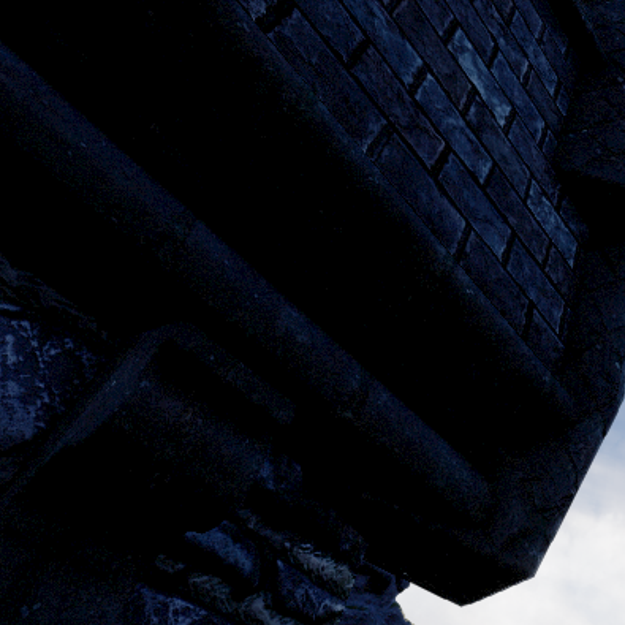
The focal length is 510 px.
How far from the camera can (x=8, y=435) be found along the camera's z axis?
1157mm

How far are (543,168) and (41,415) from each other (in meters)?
1.74

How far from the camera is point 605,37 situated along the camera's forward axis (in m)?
2.30

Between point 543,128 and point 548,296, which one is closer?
point 548,296

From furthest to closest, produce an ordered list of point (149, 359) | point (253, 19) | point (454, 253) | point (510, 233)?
point (510, 233) > point (454, 253) > point (253, 19) > point (149, 359)

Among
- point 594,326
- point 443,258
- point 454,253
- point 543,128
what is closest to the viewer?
point 443,258

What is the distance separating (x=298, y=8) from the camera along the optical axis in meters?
1.16

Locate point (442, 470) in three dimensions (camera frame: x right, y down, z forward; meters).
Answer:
(0.34, 0.41, 1.31)

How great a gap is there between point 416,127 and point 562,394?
2.99ft

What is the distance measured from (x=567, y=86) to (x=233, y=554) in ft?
7.13

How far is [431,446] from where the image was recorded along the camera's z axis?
1289 millimetres

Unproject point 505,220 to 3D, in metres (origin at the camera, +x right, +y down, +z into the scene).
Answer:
(0.63, -0.30, 1.56)

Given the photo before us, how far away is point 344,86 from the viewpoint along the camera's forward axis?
121cm

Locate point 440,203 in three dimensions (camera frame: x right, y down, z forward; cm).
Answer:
(36, -31, 137)

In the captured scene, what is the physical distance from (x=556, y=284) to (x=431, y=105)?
774mm

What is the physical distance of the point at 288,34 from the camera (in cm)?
113

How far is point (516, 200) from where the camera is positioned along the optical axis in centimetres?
162

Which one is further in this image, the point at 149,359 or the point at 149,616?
the point at 149,616

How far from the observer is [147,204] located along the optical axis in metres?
0.95

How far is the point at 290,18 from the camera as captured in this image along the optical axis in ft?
3.75

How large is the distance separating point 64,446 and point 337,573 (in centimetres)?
102

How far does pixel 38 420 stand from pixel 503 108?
1646 millimetres

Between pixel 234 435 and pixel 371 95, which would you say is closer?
pixel 234 435
